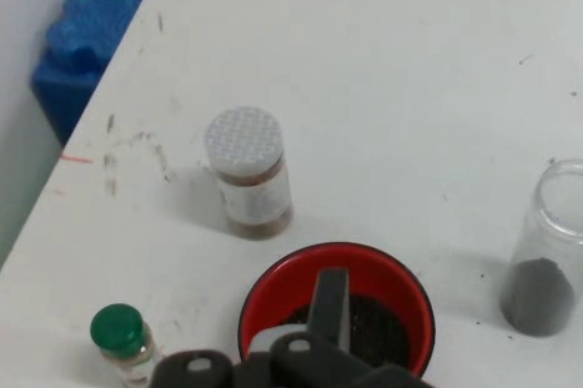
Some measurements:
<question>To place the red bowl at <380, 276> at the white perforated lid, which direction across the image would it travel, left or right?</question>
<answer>Left</answer>
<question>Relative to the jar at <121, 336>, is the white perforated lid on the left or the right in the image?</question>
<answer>Right</answer>
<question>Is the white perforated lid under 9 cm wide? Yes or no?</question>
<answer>Yes</answer>
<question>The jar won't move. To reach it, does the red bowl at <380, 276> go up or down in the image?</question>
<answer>Down</answer>
